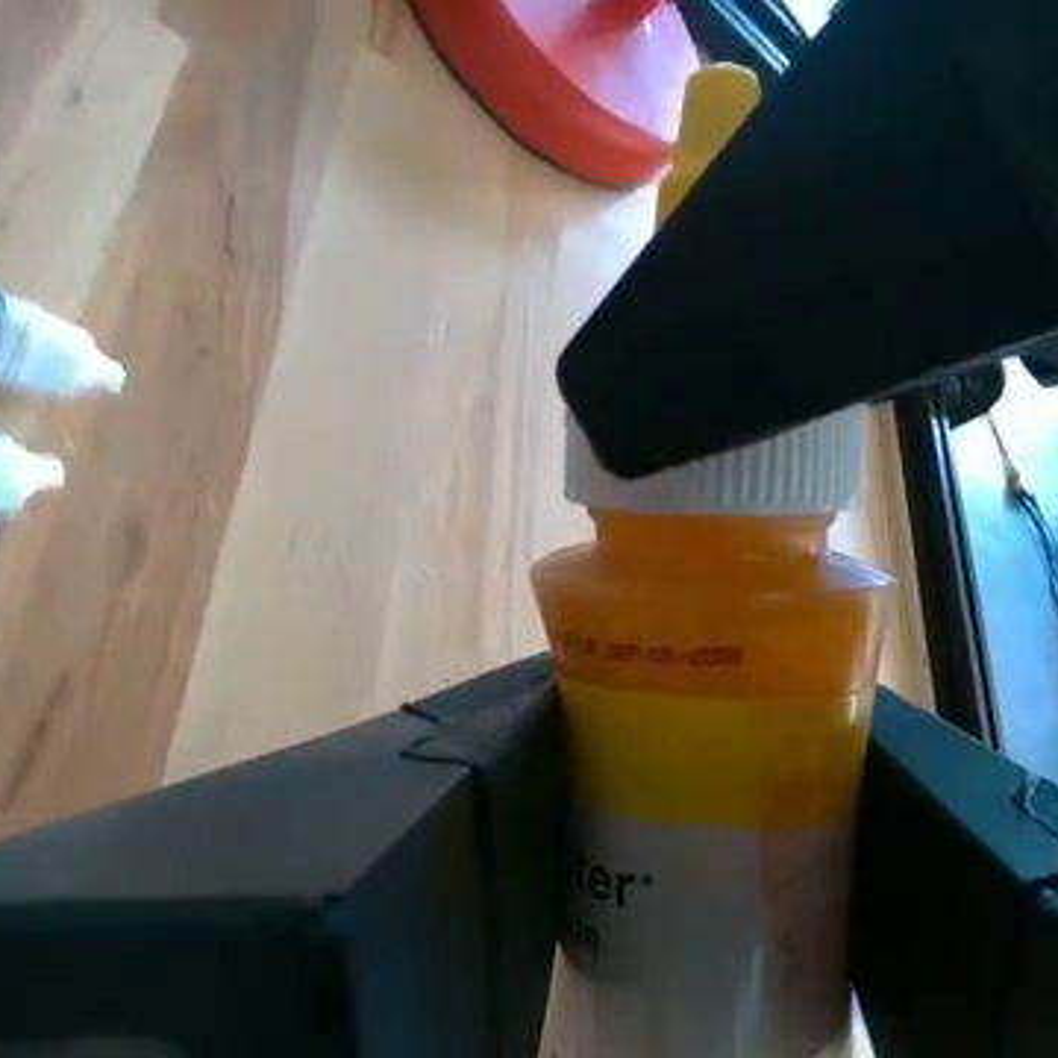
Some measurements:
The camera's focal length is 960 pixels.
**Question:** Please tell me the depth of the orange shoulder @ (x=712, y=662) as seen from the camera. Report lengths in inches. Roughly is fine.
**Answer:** 3 in.

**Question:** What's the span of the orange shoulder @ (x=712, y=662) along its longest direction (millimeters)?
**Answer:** 32 mm.

